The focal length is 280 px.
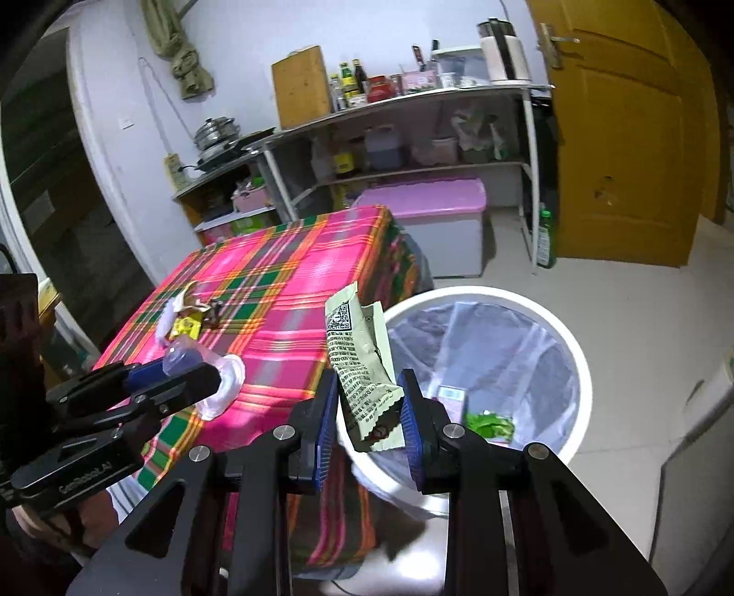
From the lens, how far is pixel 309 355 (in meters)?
0.270

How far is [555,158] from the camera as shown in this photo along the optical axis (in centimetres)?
79.9

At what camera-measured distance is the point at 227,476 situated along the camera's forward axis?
0.199ft

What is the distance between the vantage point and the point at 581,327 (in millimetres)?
734

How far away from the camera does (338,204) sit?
145.3 centimetres

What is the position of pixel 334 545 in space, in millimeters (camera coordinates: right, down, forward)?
(-28, 219, 191)

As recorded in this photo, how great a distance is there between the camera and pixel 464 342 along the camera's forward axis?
13.53 inches

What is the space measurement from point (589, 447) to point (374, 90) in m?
1.506

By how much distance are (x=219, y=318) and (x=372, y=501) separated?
0.324 m

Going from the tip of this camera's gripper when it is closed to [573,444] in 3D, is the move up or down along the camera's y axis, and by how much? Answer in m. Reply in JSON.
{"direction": "down", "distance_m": 0.069}

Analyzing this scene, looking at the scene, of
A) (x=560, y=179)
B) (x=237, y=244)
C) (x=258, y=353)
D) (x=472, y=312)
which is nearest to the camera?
(x=258, y=353)

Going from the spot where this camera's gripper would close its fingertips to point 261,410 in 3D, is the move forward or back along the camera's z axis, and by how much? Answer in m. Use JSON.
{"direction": "forward", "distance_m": 0.103}

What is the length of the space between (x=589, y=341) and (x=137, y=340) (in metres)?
1.193

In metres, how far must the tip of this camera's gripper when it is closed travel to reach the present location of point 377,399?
0.018

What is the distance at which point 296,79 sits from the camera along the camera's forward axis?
105.3 cm

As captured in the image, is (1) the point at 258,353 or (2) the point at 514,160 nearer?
(1) the point at 258,353

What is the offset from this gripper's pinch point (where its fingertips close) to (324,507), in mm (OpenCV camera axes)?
(-38, 142, 77)

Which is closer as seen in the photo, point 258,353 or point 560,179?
point 258,353

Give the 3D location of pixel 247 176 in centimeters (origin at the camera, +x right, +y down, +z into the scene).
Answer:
(-58.6, -65.4, 120.9)

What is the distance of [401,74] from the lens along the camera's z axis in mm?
941

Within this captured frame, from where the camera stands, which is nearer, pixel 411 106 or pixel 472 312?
pixel 472 312

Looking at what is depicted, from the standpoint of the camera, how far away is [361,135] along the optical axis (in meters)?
1.151

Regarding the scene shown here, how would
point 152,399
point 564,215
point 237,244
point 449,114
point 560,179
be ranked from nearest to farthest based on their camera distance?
point 152,399
point 237,244
point 560,179
point 564,215
point 449,114

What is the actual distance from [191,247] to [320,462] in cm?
173.1

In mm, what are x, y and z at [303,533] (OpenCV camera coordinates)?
(-49, 180, 169)

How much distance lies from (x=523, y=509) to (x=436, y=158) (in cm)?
125.7

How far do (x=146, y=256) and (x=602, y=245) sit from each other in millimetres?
2229
